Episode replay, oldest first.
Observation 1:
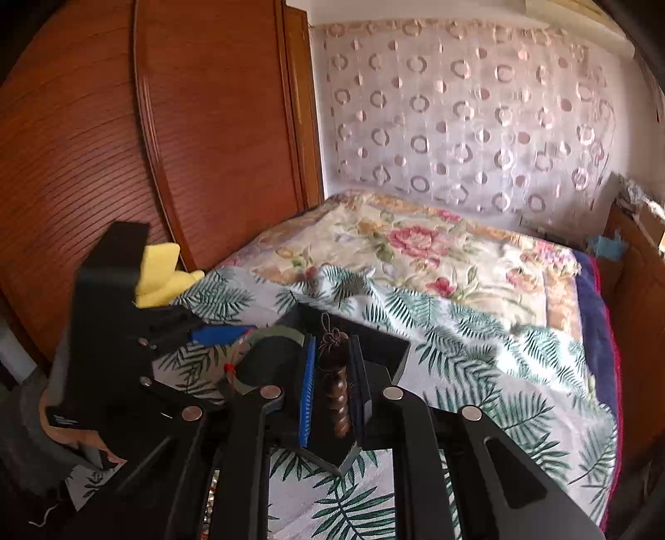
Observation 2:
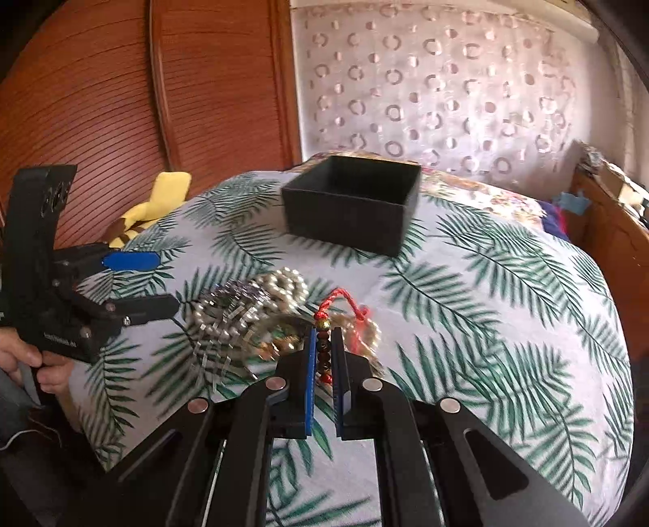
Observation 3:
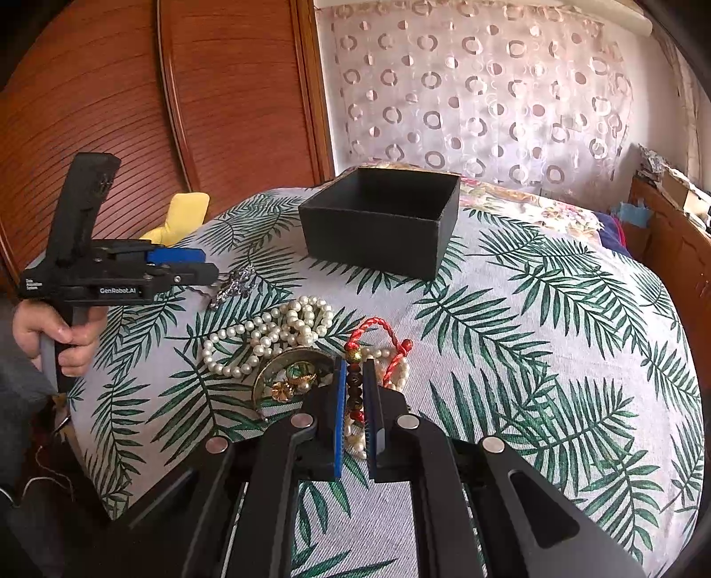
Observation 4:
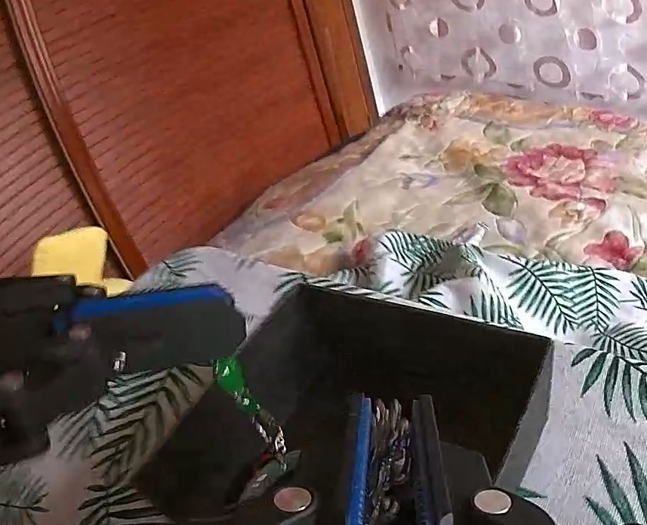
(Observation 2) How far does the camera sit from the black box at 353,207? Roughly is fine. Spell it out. two hundred nineteen millimetres
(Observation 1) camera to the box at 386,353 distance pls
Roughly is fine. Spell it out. two hundred twenty-four millimetres
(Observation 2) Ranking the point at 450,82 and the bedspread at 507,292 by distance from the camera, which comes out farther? the point at 450,82
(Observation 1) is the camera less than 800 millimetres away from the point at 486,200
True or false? false
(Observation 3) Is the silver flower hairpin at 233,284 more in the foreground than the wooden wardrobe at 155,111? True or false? true
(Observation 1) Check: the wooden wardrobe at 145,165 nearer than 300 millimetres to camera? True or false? false
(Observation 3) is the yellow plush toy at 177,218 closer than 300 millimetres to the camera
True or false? false
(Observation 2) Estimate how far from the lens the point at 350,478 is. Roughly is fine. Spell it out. one hundred millimetres
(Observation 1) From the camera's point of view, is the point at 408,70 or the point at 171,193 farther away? the point at 408,70
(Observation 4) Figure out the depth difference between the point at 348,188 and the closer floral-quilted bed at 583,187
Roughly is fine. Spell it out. one hundred fifty-five millimetres
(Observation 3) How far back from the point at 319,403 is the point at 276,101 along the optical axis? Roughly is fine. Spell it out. eight hundred forty-nine millimetres
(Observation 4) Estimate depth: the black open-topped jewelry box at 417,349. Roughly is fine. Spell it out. one hundred ninety-six millimetres
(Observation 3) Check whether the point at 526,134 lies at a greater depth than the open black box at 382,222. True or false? true
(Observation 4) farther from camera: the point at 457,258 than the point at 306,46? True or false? false
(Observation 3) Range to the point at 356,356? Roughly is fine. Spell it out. one hundred twenty-five millimetres
